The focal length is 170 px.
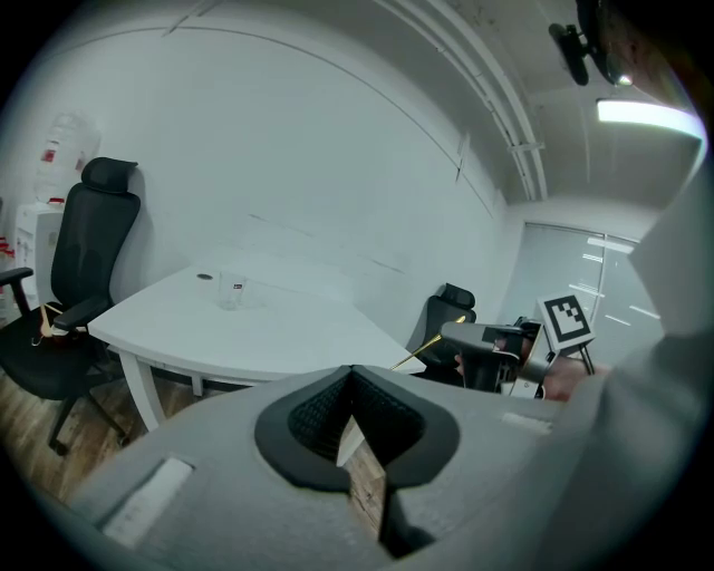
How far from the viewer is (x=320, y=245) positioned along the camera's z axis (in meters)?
0.88

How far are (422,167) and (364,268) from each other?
2.895 feet

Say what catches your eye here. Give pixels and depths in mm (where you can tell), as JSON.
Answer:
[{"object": "spoon", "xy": [415, 356]}, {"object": "cup", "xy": [232, 292], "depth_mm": 419}]

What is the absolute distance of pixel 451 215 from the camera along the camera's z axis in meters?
1.31

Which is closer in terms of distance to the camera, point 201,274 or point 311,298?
point 201,274

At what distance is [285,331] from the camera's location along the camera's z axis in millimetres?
460

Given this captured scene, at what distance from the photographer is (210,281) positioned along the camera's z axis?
55.2cm

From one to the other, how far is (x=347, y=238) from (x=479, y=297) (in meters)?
1.97

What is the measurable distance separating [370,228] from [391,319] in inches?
27.31

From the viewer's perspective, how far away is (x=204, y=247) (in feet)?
2.04

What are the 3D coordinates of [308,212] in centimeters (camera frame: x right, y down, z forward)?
(-24.6, -36.6, 80.9)

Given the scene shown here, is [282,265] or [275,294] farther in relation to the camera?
[282,265]

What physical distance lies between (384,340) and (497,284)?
7.254 feet

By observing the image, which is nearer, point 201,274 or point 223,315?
point 223,315

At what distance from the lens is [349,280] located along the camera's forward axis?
1.01m

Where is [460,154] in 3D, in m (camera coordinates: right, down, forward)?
(0.990, -1.236, 1.222)

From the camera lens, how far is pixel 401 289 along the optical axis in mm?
1230

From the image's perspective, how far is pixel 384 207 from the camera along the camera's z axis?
1.00m
